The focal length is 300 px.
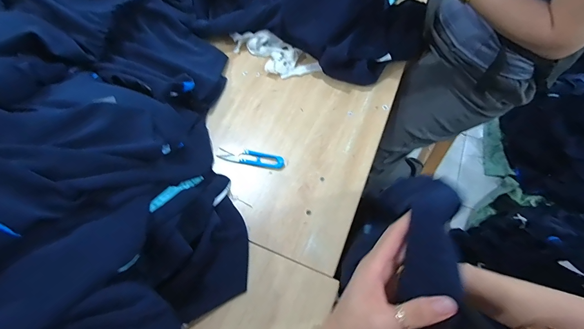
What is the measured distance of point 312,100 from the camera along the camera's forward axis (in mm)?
606

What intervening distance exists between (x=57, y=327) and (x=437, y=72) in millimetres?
744

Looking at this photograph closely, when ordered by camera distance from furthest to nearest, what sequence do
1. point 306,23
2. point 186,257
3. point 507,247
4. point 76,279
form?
1. point 507,247
2. point 306,23
3. point 186,257
4. point 76,279

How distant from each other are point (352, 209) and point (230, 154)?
237mm

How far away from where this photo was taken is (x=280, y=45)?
64.4 centimetres

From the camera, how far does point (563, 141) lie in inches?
49.63

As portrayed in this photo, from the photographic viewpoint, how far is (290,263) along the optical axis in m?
0.462

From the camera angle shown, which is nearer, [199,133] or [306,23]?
[199,133]

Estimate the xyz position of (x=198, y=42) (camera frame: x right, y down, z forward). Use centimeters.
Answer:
(-19.6, -25.7, 62.8)

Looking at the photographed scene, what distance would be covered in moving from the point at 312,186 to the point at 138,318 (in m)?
0.312

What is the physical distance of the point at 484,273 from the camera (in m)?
0.355

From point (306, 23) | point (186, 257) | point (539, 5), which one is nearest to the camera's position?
point (186, 257)

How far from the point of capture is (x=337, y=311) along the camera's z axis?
0.256 meters

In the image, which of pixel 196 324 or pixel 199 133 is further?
pixel 199 133

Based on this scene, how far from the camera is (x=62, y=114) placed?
0.332 metres

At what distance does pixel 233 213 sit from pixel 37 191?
255mm

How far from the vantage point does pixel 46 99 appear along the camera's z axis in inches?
14.11

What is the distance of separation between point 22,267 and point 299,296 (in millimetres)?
325

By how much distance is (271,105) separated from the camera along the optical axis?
59.7 cm

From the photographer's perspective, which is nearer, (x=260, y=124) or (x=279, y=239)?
(x=279, y=239)

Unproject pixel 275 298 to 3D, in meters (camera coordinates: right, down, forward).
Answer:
(-0.024, 0.197, 0.439)

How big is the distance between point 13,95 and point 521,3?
0.704 m

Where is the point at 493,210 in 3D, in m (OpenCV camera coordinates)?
(0.905, 0.205, 1.337)
